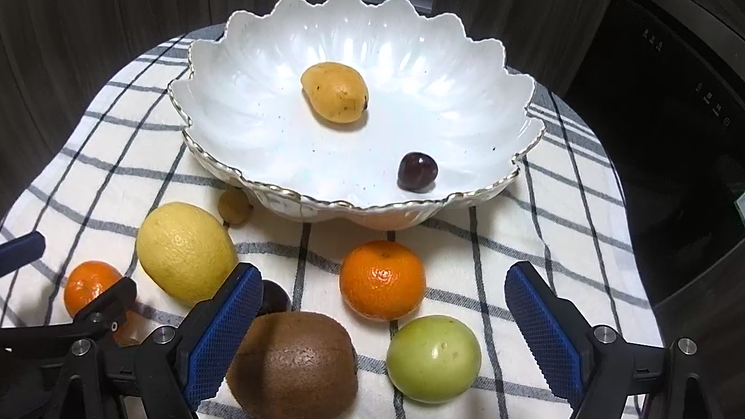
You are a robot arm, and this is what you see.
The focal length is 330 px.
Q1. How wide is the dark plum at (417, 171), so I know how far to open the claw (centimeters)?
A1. 2.7 centimeters.

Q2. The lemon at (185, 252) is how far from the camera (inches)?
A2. 5.5 inches.

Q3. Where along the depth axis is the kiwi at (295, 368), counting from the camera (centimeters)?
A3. 11.4 centimeters.

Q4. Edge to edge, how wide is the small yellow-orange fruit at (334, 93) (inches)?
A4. 1.9 inches.

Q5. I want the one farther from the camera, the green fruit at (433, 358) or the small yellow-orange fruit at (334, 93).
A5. The small yellow-orange fruit.

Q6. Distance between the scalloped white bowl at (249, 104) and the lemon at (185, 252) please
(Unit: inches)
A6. 6.7 inches.

